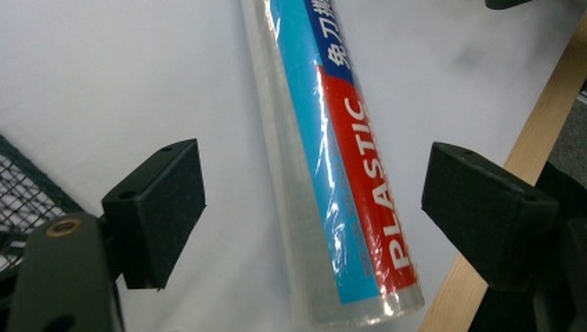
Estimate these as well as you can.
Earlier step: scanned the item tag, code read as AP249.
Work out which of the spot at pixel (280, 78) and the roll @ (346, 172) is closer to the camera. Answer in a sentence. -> In this photo, of the spot at pixel (280, 78) and the roll @ (346, 172), the one closer to the camera is the roll @ (346, 172).
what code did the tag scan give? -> AP249
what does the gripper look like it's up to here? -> Probably lining up to grasp an item
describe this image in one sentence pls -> Open black gripper jaws sit either side of a clear plastic-wrapped roll with a blue and red label, lying on a white surface with a wooden edge at the right.
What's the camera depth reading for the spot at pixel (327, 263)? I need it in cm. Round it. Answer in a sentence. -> The camera is separated from the spot at pixel (327, 263) by 12 cm.
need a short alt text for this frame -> Labelled plastic roll between black gripper jaws
